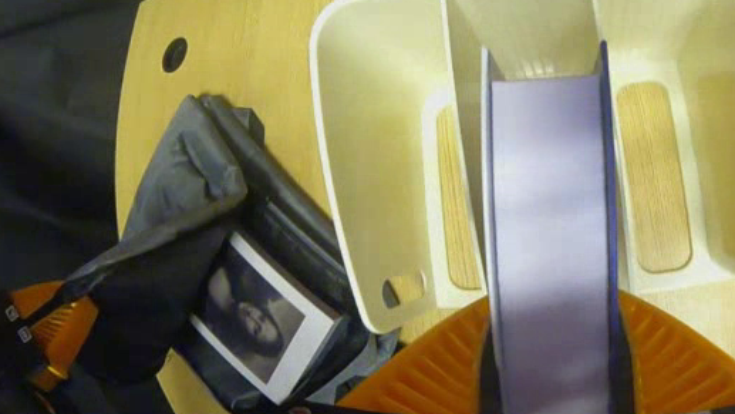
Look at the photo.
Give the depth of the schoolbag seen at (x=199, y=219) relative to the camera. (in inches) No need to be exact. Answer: ~14 inches.
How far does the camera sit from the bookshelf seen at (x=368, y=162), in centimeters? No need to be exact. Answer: ~32 centimeters.
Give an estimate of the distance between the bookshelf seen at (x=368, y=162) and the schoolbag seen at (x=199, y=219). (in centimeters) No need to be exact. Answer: ~16 centimeters.
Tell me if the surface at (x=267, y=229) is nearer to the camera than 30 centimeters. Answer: No.
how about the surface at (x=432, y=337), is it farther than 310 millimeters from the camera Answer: No.
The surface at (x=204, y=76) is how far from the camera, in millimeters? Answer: ~577 millimeters.
